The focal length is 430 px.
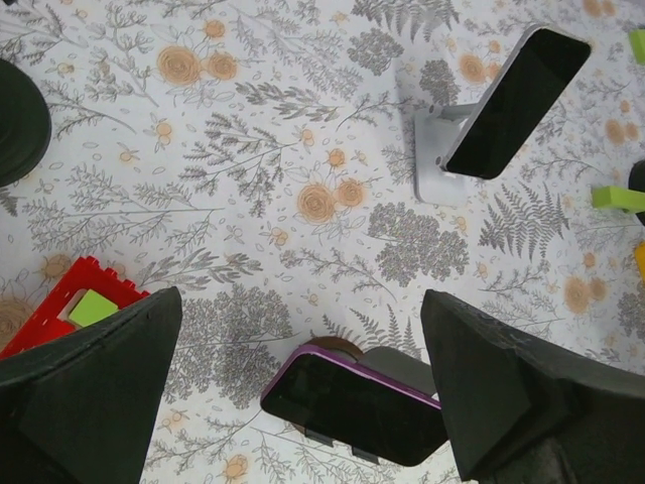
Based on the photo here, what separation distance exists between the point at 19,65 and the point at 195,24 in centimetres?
15.7

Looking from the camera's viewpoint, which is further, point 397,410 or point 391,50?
point 391,50

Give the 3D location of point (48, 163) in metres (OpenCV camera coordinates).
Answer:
(-0.223, -0.063, 0.342)

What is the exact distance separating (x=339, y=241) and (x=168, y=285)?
16.8 centimetres

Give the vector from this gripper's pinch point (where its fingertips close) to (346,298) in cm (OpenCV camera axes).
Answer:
(3.1, 3.6, 27.9)

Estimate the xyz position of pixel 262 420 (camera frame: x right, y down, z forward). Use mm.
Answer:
(-53, 157, 376)

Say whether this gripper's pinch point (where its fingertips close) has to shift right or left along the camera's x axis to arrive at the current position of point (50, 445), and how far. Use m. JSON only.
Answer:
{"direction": "left", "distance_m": 0.040}

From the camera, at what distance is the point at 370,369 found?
0.308 metres

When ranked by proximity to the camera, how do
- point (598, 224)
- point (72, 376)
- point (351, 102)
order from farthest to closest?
point (598, 224) → point (351, 102) → point (72, 376)

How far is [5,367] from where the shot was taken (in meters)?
0.079

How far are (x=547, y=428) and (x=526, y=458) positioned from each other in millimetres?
11

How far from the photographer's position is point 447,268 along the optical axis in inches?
19.01

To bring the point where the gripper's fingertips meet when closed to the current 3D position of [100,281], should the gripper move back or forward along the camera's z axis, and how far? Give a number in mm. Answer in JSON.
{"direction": "forward", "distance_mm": 169}

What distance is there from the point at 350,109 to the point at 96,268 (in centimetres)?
29.8

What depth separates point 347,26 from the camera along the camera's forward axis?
0.484 meters

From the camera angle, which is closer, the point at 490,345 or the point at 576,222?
the point at 490,345

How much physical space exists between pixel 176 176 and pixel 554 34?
33.6cm

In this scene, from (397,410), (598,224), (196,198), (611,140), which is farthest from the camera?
(611,140)

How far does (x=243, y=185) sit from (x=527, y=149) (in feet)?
1.243

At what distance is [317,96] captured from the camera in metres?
0.453

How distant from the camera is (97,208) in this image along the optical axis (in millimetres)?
351

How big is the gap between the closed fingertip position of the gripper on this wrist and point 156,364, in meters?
0.050

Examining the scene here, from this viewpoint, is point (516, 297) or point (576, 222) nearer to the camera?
point (516, 297)

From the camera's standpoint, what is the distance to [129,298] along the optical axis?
0.325 meters

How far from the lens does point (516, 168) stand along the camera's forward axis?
1.809ft

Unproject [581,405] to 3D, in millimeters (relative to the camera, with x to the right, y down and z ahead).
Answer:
(39, 25, 66)

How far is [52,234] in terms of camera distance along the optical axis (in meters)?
0.335
